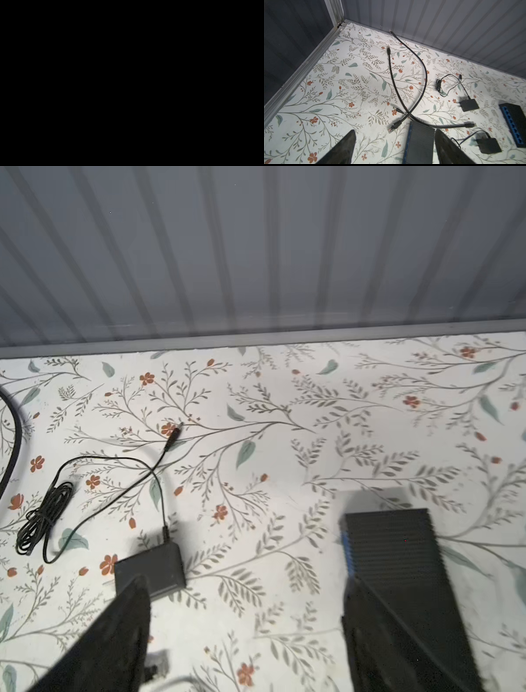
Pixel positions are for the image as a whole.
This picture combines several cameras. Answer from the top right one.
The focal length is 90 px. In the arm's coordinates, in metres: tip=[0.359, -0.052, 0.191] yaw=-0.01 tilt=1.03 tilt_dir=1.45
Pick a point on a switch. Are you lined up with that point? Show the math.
Switch: at (419, 139)
Spot straight below the gripper: (381, 139)
Error right in the picture ≈ 0.097 m
Error up in the picture ≈ 0.001 m
Picture right, in the arm's axes = (cos(yaw), sin(yaw)) = (cos(-0.01), sin(-0.01)) = (1.000, -0.010)
Picture up, in the arm's axes = (-sin(yaw), cos(yaw)) = (0.010, 1.000)
Move = error right × picture right + error up × picture up = 0.097 × (1.000, -0.010) + 0.001 × (0.010, 1.000) = (0.097, 0.000) m
Target = tip + move = (0.359, -0.052) + (0.097, 0.000) = (0.456, -0.052) m
Distance to move = √(0.097² + 0.000²) = 0.097 m
Lined up (within 0.02 m)? 0.097 ≥ 0.02, so no
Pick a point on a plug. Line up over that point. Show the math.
Plug: at (392, 127)
Spot straight below the gripper: (381, 139)
Error right in the picture ≈ 0.027 m
Error up in the picture ≈ 0.028 m
Picture right, in the arm's axes = (cos(yaw), sin(yaw)) = (cos(-0.01), sin(-0.01)) = (1.000, -0.010)
Picture up, in the arm's axes = (-sin(yaw), cos(yaw)) = (0.010, 1.000)
Move = error right × picture right + error up × picture up = 0.027 × (1.000, -0.010) + 0.028 × (0.010, 1.000) = (0.027, 0.028) m
Target = tip + move = (0.359, -0.052) + (0.027, 0.028) = (0.386, -0.024) m
Distance to move = √(0.027² + 0.028²) = 0.039 m
Lined up before moving (within 0.02 m)? 0.039 ≥ 0.02, so no
